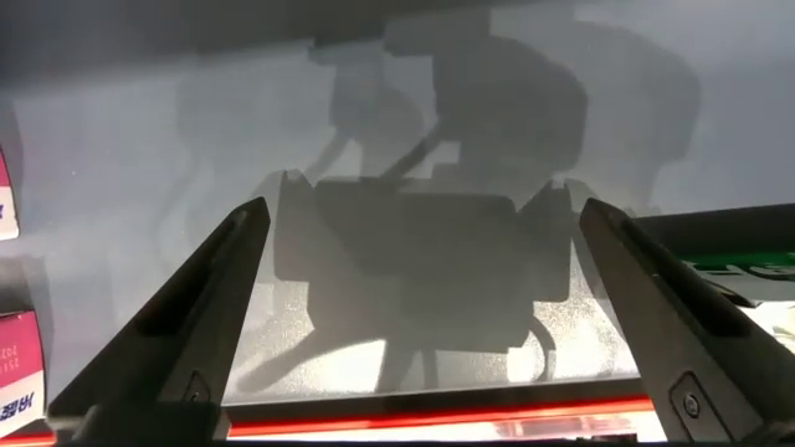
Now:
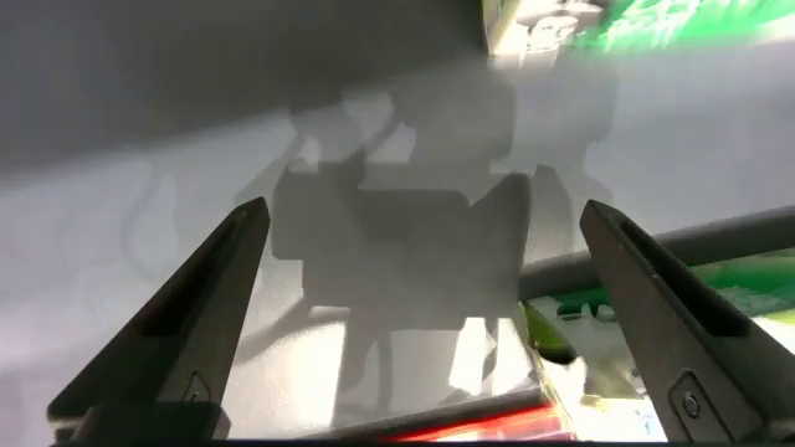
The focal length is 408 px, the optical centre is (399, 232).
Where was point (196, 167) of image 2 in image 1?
[322, 76]
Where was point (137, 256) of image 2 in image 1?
[245, 170]
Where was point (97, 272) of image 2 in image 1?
[200, 183]
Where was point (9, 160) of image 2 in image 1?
[120, 51]
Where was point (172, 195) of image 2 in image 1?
[291, 106]
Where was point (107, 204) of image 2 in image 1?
[218, 109]
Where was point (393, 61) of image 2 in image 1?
out of view
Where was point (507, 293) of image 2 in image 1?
hidden
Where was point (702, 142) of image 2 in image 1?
out of view
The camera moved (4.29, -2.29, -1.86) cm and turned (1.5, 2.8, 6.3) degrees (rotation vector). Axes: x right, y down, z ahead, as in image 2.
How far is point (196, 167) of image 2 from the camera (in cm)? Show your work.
Match in image 1: (322, 76)
Lens distortion: small
With the camera's turn undone = (322, 76) rotated by (-1.5, -2.8, -6.3) degrees = (286, 97)
Disparity in x = 286 − 196 = 90 px
Pixels from centre = 286 − 399 = -113 px
Depth = (focal length × move right − pixels from centre × move ahead) / disparity = (408 × 4.29 − (-113) × (-1.86)) / 90 = (1750.32 − 210.18) / 90 = 1540.14 / 90 = 17.1 cm
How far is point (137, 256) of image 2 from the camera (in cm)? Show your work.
Match in image 1: (245, 170)
Lens distortion: small
With the camera's turn undone = (245, 170) rotated by (-1.5, -2.8, -6.3) degrees = (217, 198)
Disparity in x = 217 − 137 = 80 px
Pixels from centre = 217 − 399 = -182 px
Depth = (focal length × move right − pixels from centre × move ahead) / disparity = (408 × 4.29 − (-182) × (-1.86)) / 80 = (1750.32 − 338.52) / 80 = 1411.8 / 80 = 17.6 cm
